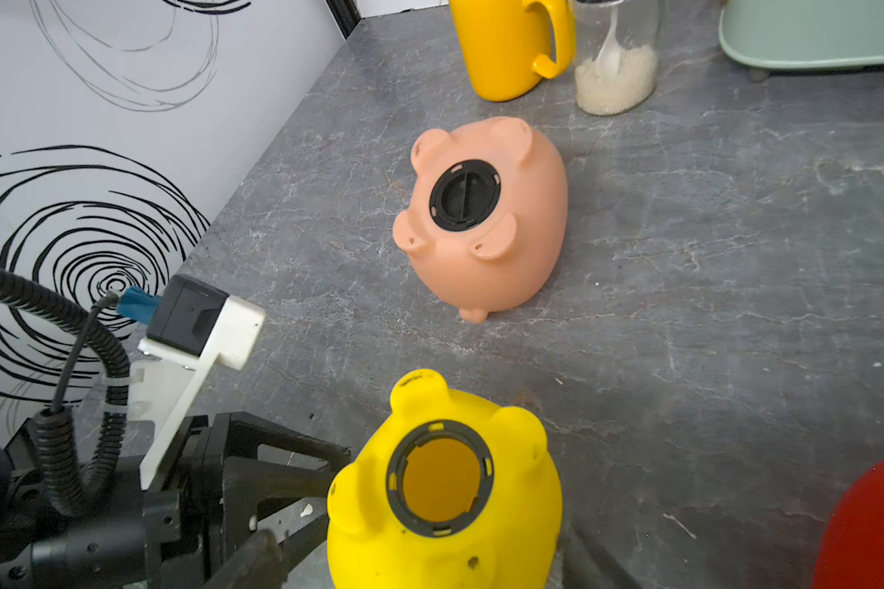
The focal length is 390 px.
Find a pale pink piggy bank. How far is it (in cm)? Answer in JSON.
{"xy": [478, 233], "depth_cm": 21.3}
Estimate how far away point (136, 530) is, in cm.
17.3
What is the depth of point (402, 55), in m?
0.515
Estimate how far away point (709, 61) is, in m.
0.311
